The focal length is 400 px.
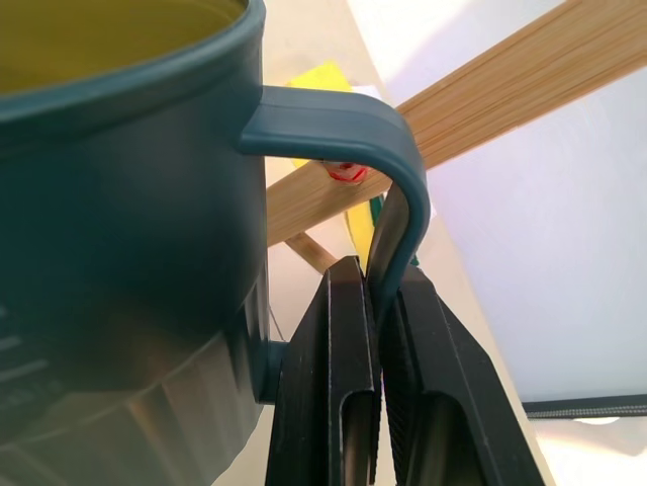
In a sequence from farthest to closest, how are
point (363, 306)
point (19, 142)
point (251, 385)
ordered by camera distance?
1. point (251, 385)
2. point (363, 306)
3. point (19, 142)

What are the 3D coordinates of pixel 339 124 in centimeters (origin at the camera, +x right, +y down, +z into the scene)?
(0.3, -1.9, 6.4)

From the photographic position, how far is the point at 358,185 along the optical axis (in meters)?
0.154

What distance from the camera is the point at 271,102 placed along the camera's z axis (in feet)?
0.220

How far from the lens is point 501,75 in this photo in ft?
0.406

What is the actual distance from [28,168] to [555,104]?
0.137m

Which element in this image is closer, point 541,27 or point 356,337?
point 356,337

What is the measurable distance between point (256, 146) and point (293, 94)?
1.4cm

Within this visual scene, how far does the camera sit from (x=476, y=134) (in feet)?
0.439

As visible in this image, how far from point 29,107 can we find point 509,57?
12.6 centimetres

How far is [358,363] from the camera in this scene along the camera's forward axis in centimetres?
6.1

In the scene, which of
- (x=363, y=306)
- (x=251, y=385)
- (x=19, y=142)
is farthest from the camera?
(x=251, y=385)

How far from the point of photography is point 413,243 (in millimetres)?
67

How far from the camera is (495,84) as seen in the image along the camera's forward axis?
125mm

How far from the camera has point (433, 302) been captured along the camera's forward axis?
7.3cm

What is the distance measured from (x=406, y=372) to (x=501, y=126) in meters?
0.101

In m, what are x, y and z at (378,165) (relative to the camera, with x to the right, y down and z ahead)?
(0.009, -0.012, 0.061)

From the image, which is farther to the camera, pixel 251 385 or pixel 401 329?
pixel 251 385

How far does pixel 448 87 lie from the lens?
131 mm

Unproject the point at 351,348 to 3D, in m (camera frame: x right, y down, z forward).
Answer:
(0.005, 0.017, 0.063)

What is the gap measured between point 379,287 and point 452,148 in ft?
0.275

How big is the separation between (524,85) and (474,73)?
1.5 cm

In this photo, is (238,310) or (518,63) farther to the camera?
(518,63)
